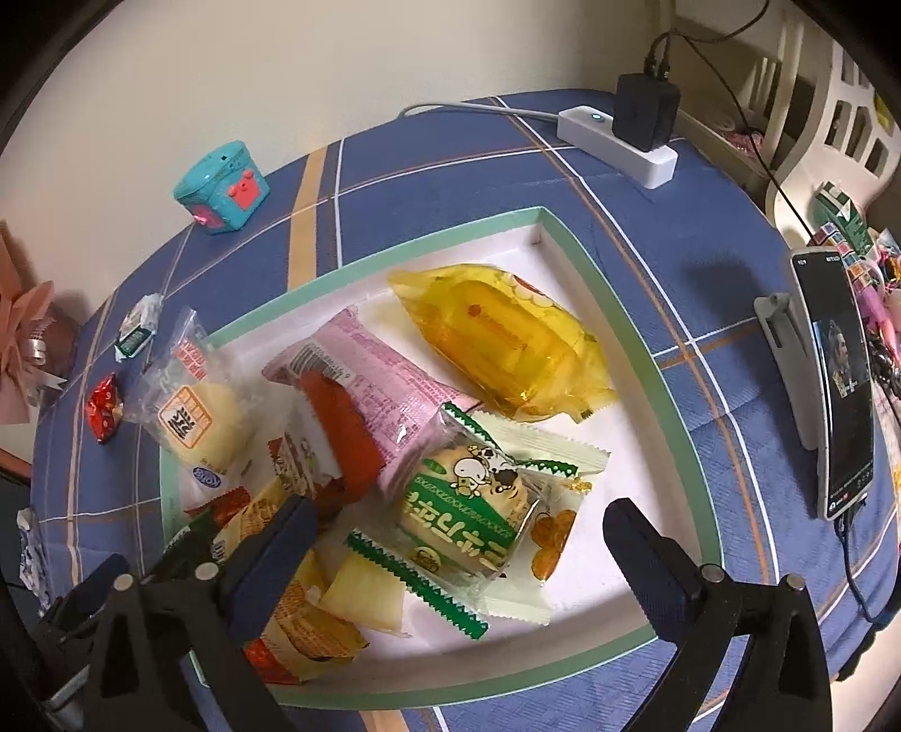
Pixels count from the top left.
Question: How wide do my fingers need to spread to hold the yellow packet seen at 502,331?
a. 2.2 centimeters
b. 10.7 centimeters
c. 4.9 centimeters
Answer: c

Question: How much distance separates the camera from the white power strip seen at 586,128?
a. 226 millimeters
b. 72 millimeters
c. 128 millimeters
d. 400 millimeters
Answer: a

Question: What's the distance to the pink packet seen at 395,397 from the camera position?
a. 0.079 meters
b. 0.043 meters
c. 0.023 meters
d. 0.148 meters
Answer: d

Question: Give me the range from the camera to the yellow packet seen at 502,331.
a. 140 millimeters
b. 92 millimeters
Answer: a

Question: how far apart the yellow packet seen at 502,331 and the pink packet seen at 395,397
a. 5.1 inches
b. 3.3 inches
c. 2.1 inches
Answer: c

